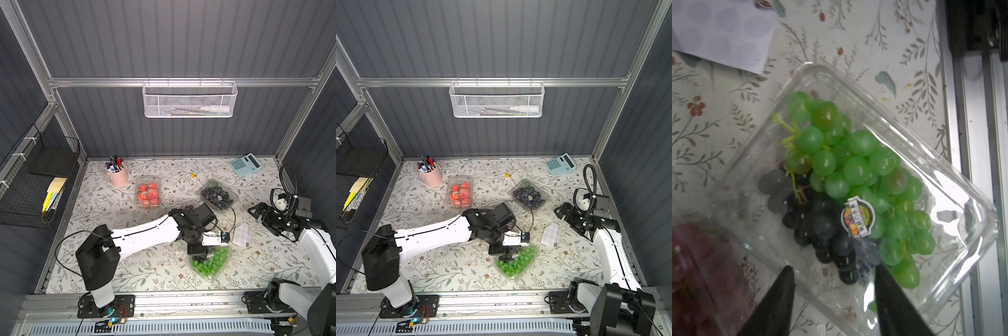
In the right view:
Lining up with the small round printed sticker at pixel 857,216 — what's the left/right and up/down move for the gripper in mm? Reply in plain English. The offset is 16 millimeters right and 8 millimeters up.
